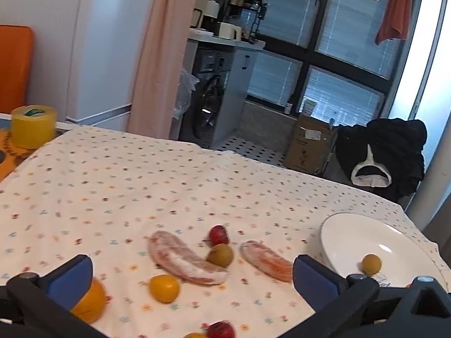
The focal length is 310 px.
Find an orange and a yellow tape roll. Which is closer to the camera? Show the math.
Orange: at (163, 286), depth ≈ 25.9 cm
Yellow tape roll: at (33, 122), depth ≈ 43.6 cm
Compare the depths: 25.9 < 43.6
Closer to the camera: orange
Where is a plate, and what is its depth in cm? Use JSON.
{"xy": [349, 237], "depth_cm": 39.3}
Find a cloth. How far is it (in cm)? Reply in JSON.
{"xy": [396, 24], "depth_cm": 154.3}
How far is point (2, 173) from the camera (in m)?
0.375
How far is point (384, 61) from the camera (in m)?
2.242
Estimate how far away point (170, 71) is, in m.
1.274
